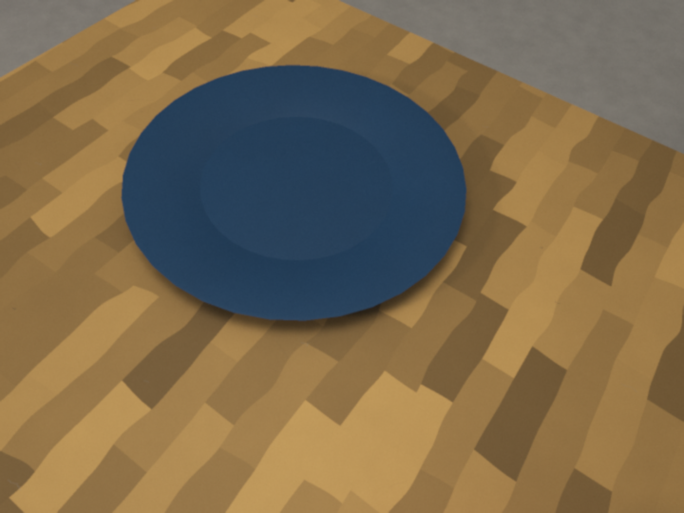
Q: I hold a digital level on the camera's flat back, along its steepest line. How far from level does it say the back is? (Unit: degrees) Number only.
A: 35
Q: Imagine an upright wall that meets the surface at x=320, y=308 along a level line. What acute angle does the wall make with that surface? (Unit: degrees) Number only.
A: 80
